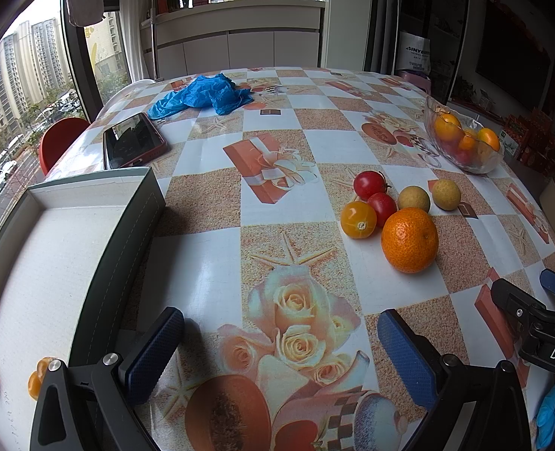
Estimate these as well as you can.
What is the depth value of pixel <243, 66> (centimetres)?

125.4 centimetres

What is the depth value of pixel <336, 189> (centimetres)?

17.4 centimetres

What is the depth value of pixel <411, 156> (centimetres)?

21.7 centimetres

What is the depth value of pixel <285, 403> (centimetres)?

8.3 centimetres

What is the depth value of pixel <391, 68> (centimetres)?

114.8 centimetres

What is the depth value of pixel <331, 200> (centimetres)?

16.6 centimetres

